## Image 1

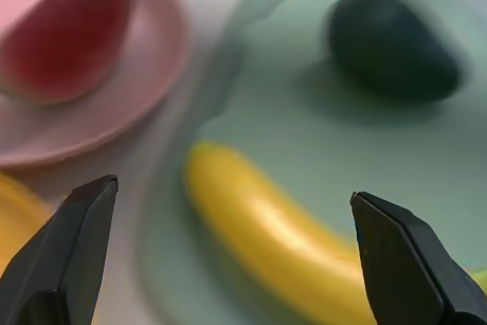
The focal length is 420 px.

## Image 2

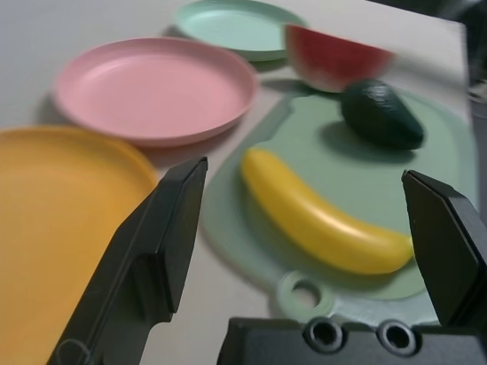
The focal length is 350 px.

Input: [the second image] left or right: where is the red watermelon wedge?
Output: right
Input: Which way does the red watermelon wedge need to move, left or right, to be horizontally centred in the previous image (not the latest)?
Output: right
